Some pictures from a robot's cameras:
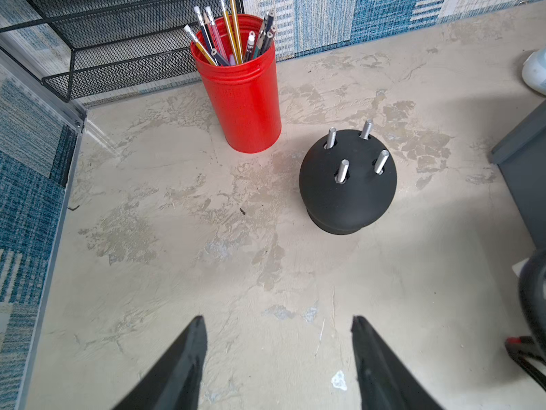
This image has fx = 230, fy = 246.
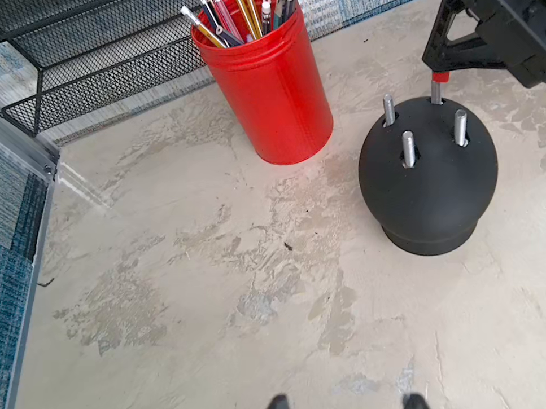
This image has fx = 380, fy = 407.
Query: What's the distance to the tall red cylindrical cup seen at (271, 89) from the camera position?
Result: 37.4 centimetres.
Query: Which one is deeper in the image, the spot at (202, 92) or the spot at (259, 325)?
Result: The spot at (202, 92).
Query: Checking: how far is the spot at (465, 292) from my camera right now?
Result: 30.1 centimetres.
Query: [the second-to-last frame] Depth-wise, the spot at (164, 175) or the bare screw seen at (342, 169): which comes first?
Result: The bare screw seen at (342, 169).
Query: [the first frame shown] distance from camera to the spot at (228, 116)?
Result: 33.3 centimetres.
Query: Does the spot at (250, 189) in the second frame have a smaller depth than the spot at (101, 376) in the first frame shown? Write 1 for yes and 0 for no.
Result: 0
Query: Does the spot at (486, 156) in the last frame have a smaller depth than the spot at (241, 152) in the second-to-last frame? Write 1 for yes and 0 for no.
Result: 1
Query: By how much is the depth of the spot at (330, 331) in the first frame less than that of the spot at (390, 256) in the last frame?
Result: 7.0 centimetres.
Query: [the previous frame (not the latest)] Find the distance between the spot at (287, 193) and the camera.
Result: 35.7 centimetres.
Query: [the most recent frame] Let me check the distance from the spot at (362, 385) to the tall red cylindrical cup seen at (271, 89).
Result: 26.3 centimetres.
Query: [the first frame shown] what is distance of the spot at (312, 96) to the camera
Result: 43.8 centimetres.
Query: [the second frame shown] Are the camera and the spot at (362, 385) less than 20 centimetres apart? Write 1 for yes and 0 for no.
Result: 0
